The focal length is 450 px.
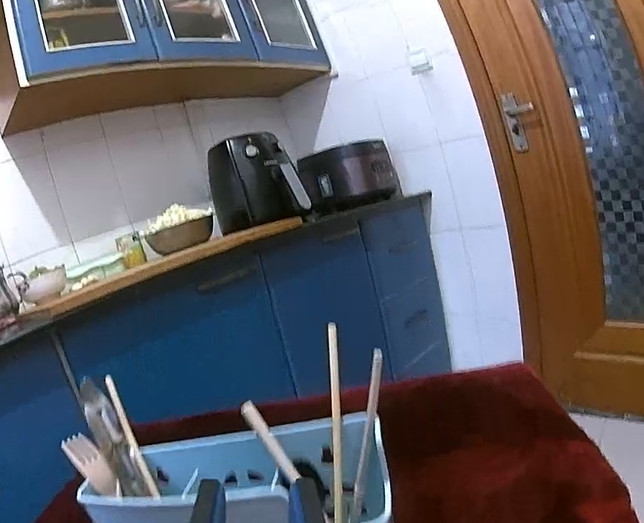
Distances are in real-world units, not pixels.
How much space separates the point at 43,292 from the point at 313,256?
63.1cm

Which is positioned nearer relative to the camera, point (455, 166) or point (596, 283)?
point (596, 283)

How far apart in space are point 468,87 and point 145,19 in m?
0.959

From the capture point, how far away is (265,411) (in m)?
0.533

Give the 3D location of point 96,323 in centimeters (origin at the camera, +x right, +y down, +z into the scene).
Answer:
(-37.9, 9.3, 68.8)

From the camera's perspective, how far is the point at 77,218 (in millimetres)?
1146

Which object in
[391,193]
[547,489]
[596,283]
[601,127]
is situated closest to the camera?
[547,489]

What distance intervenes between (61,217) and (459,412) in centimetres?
114.4

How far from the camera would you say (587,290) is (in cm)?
123.6

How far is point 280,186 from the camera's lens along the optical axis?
127.1 centimetres

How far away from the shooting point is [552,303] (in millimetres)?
1318

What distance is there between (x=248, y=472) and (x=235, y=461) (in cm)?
1.2

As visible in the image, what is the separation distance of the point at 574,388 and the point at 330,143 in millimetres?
1239

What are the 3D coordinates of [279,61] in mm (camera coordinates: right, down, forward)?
(-112, -678, 1393)

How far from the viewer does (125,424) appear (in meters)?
0.276

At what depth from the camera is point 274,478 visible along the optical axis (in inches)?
10.08

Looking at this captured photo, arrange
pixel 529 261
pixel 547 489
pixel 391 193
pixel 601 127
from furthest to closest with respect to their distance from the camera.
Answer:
pixel 391 193 → pixel 529 261 → pixel 601 127 → pixel 547 489

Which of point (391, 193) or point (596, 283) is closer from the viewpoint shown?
point (596, 283)

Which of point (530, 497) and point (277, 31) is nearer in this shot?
point (530, 497)

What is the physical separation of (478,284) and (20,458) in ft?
4.618

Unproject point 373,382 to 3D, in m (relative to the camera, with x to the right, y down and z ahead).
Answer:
(0.030, 0.066, 0.244)

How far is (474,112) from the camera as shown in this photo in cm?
133.7

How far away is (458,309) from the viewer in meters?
1.561
